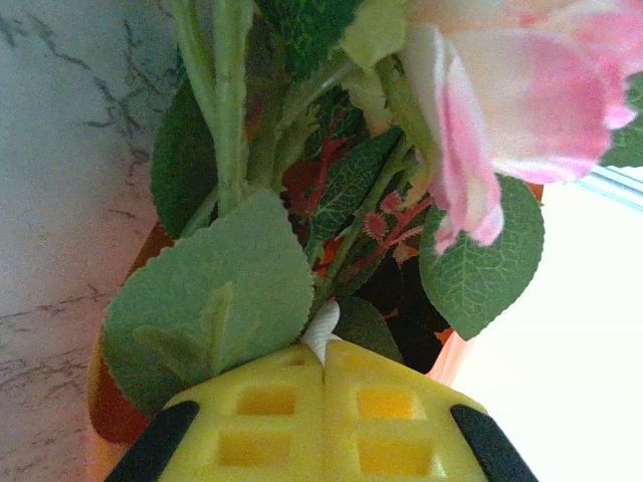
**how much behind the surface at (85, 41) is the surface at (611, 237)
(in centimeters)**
57.7 cm.

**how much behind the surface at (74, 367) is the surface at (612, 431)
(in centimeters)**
53.8 cm.

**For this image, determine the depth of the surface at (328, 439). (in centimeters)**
5.7 cm.

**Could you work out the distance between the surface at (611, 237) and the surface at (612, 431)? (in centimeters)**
31.4 cm.

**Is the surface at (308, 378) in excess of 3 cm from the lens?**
Yep.

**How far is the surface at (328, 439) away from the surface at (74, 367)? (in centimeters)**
6.9 cm.

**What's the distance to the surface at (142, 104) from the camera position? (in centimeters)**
7.2 cm.

